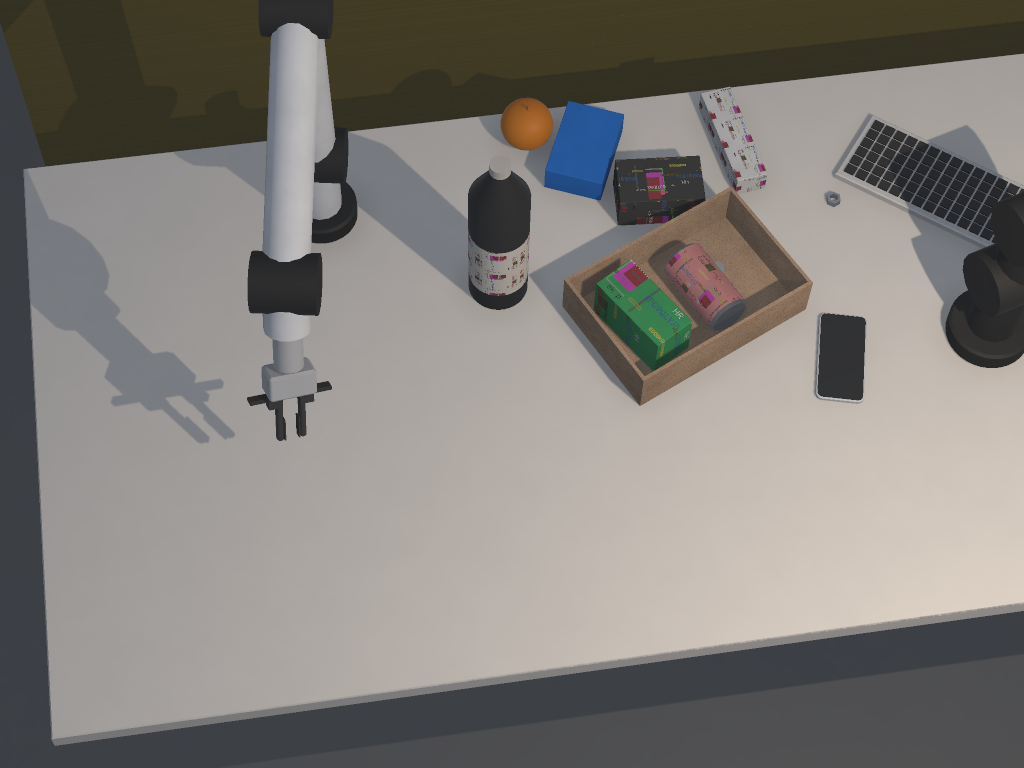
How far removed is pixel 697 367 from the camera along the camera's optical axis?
301.6 cm

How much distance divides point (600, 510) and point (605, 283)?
33.3 cm

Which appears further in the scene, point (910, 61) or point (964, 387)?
point (910, 61)

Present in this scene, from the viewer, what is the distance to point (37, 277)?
3.092 metres

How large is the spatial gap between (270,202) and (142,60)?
767 mm

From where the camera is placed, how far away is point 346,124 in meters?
3.574

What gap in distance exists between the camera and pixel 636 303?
2993mm

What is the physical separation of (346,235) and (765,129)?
674mm

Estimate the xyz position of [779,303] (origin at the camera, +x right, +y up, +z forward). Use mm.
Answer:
(386, 116, 3008)

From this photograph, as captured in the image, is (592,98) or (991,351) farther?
(592,98)

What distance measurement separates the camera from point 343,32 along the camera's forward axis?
11.014 ft

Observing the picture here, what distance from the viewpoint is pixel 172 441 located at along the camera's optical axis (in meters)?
2.964

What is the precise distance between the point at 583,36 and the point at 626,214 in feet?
1.537

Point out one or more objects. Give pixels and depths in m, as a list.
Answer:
- phone [841,358]: 3.037 m
- can [705,287]: 3.024 m

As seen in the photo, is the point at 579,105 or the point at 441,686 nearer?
the point at 441,686

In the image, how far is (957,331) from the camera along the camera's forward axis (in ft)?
9.945

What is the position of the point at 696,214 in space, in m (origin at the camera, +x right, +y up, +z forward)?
(0.273, 0.251, 3.093)

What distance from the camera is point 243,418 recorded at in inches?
117.48
